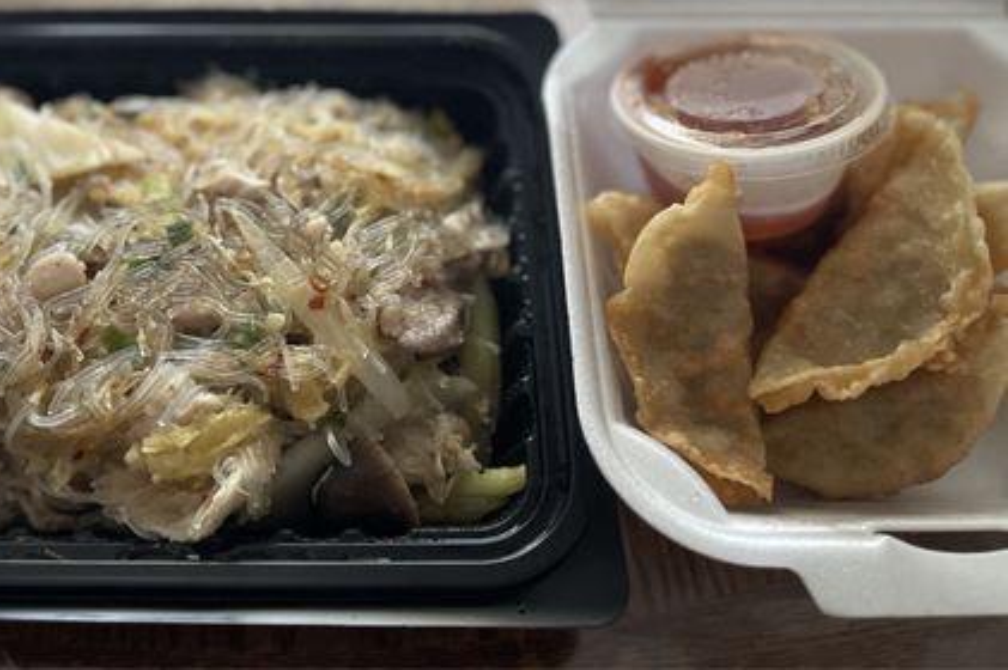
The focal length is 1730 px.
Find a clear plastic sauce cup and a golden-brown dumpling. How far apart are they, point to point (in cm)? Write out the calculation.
Clear plastic sauce cup: pixel (755, 120), depth: about 42.3 cm
Golden-brown dumpling: pixel (695, 338), depth: about 39.3 cm
Difference across the image: about 5.5 cm
Depth difference = 42.3 - 39.3 = 3.0 cm
Straight-line distance = sqrt(difference across the image^2 + depth difference^2) = sqrt(5.5^2 + 3.0^2) = 6.3 cm
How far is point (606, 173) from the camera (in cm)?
46.1
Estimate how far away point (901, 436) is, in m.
0.383
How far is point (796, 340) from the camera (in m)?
0.399
